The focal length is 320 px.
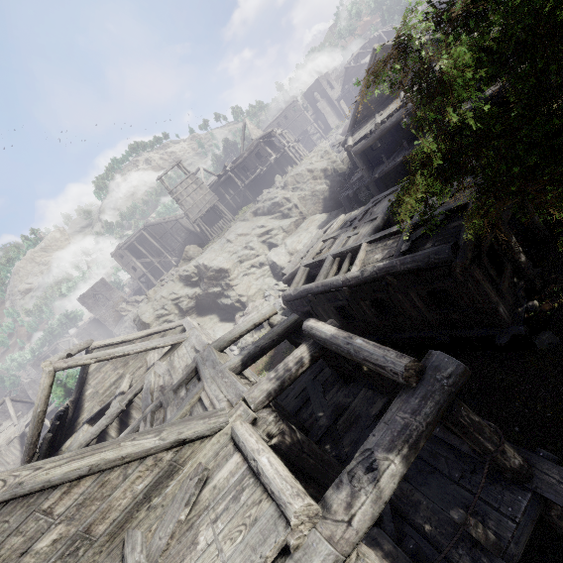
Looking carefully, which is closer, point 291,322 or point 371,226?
point 291,322

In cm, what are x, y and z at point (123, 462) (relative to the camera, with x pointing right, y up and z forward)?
(-250, -287, 499)

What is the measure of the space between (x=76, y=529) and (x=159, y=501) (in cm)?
120

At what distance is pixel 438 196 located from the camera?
747 centimetres

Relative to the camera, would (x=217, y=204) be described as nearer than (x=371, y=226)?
No

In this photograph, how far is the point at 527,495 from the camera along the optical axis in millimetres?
4640

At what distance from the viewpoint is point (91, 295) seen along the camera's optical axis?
60094 mm

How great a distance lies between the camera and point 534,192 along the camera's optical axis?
4.96 m

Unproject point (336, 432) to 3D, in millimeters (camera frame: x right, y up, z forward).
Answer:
(1395, -3816, 7942)

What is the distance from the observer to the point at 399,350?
12140 millimetres

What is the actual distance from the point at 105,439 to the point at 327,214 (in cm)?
2403

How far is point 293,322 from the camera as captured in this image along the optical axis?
8550 mm

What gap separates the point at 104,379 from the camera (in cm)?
1722

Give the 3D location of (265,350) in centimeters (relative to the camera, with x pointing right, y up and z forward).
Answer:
(-42, -179, 822)

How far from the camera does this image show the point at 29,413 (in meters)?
36.5

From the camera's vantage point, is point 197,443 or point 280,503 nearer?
point 280,503

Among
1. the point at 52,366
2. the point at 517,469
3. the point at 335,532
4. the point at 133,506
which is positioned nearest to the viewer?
the point at 335,532

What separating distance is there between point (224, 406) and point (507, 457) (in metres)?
4.58

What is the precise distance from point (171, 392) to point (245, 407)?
15.6 ft

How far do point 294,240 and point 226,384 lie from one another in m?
20.9

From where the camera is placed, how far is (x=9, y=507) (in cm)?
449

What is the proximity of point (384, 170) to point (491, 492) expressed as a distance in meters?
20.5

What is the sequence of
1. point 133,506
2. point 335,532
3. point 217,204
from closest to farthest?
point 335,532, point 133,506, point 217,204
